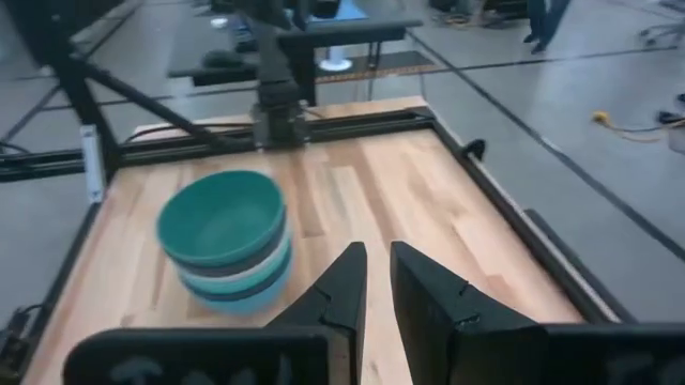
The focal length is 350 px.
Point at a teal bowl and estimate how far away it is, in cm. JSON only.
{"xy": [219, 219], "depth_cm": 46.5}
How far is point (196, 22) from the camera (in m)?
1.324
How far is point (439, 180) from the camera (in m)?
0.712
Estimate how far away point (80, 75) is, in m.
0.615
